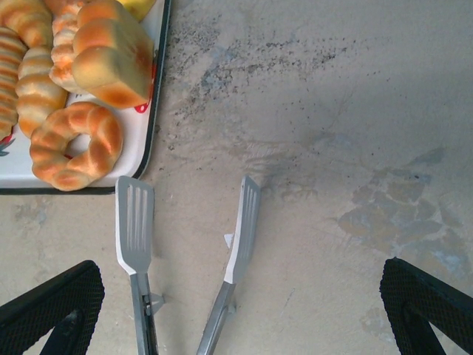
Query: I'm curious how wide the doughnut at (89,118) is. I need it in inches. Round it. Answer in a sentence.
Result: Width-wise, the doughnut at (89,118) comes in at 4 in.
Query: Judging from the image, how far is the strawberry-print tray at (18,180) from the doughnut at (89,118) in inches? Round it. Answer in a sentence.
Result: The actual distance between the strawberry-print tray at (18,180) and the doughnut at (89,118) is close to 5 in.
Query: depth of the strawberry-print tray
I need it in inches. Round it. Answer in a sentence.
Result: Along the camera's viewing axis, the strawberry-print tray is 14 in out.
